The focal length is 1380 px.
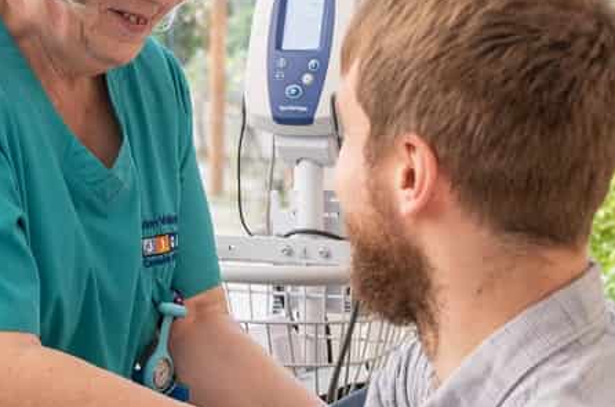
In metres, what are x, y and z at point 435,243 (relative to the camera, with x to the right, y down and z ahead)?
(0.09, 0.03, 1.03)

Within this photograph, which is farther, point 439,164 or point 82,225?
point 82,225

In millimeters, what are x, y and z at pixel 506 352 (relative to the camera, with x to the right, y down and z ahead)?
(141, 105, 986)

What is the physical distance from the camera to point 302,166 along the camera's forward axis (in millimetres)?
1970

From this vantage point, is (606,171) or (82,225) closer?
(606,171)

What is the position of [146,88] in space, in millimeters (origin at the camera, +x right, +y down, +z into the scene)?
(-173, -123, 1483)

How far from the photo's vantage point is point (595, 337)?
38.8 inches

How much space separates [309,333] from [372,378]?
55 centimetres

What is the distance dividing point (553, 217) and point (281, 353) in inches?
34.8

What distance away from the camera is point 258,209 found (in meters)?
2.71

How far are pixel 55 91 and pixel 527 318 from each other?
0.59 m

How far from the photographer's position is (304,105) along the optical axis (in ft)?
6.19

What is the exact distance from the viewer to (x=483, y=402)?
0.99m

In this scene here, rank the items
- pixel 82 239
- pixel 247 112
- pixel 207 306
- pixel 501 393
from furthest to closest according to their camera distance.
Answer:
pixel 247 112 → pixel 207 306 → pixel 82 239 → pixel 501 393

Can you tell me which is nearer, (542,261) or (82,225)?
(542,261)

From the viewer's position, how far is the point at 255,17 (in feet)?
6.50

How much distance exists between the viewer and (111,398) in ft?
3.79

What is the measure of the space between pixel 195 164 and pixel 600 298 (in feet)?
2.14

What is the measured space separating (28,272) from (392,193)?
0.34 metres

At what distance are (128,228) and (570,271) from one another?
1.65 feet

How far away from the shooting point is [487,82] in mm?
965

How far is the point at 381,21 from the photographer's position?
1.01 metres

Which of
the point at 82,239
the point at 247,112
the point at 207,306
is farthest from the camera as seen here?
the point at 247,112
